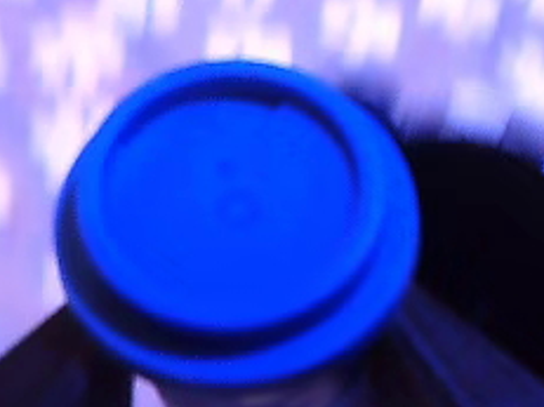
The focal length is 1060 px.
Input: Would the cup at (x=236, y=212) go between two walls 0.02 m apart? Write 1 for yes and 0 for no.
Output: 0
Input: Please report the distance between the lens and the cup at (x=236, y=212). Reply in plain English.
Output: The camera is 0.099 m from the cup at (x=236, y=212).
